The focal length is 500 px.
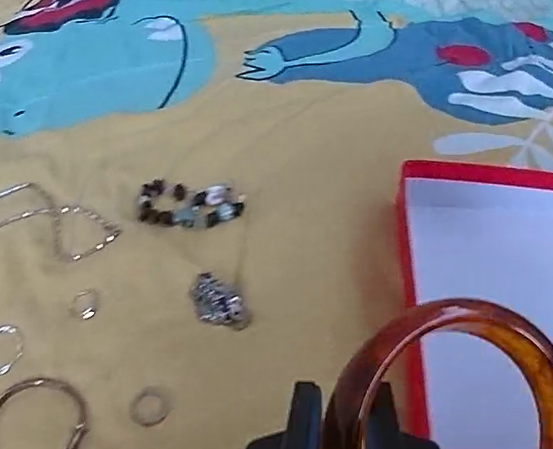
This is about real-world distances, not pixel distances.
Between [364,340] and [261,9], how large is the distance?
482 millimetres

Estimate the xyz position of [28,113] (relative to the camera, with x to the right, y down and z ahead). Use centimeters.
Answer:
(-26.4, -12.0, 47.6)

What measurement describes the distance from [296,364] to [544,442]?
171 mm

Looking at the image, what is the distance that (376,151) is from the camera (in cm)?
39.3

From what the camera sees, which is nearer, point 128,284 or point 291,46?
point 128,284

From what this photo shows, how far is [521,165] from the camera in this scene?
14.88 inches

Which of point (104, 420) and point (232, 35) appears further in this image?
point (232, 35)

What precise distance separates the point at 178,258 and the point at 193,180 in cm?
7.6

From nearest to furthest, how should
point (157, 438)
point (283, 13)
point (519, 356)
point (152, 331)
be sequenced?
point (519, 356)
point (157, 438)
point (152, 331)
point (283, 13)

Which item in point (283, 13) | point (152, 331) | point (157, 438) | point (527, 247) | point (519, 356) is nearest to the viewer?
point (519, 356)

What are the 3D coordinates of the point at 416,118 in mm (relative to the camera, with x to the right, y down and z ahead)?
(121, -94, 422)

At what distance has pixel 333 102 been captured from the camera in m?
0.44

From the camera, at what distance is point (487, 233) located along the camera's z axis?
32.9 centimetres

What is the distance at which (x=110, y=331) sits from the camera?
296 millimetres

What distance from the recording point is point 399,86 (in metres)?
0.45

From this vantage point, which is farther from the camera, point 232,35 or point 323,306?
point 232,35

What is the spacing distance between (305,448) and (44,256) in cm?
30.8

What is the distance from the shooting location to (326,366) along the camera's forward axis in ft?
0.88

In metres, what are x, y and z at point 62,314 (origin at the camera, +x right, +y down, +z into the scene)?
(-0.142, 0.056, 0.306)

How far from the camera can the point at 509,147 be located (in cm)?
39.4

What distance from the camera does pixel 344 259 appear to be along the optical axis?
32.2cm

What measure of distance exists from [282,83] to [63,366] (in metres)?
0.32

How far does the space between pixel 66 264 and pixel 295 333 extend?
0.561 feet
